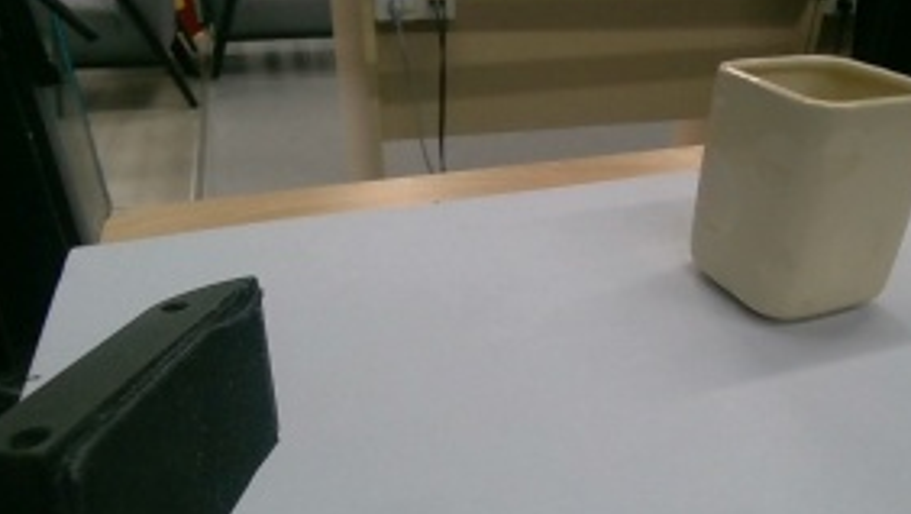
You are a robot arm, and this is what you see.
Q: Before I do anything, I need to know how wide the cup is.
A: 9.8 cm
